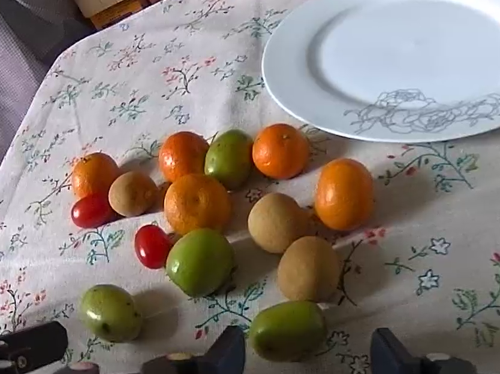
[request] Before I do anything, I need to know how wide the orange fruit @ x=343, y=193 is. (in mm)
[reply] Around 25 mm, I'd say.
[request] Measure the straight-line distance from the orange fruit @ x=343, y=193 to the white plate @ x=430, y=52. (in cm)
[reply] ~14.0 cm
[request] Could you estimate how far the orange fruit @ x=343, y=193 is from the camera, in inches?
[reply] Depth: 7.5 in.
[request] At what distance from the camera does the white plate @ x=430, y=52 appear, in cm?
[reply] Roughly 26.5 cm.
